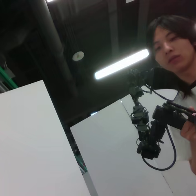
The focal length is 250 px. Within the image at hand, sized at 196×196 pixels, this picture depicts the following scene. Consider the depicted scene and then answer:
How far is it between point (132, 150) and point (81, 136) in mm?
344

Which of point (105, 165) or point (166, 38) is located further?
point (105, 165)

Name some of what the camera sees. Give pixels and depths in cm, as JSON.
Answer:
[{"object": "person", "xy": [175, 45], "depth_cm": 94.1}]

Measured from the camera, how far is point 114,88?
411.7cm

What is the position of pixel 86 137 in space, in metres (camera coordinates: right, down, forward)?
(-0.077, 0.256, 1.593)

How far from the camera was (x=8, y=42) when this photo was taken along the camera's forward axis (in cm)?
253.3

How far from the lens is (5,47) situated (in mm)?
2550

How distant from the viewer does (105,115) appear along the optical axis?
1.647 meters

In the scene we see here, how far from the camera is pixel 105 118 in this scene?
1634 mm

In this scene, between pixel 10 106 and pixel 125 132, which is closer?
pixel 10 106

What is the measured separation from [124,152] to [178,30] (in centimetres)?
81.0

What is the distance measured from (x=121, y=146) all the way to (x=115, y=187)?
24.5cm

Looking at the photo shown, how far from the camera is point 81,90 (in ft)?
13.641

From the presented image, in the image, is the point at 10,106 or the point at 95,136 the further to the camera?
the point at 95,136

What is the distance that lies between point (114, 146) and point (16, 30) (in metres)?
1.703

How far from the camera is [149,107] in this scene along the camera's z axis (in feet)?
4.940

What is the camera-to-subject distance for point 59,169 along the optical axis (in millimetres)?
853

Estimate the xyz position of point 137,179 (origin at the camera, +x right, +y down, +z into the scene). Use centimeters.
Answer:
(21.6, 45.1, 138.7)
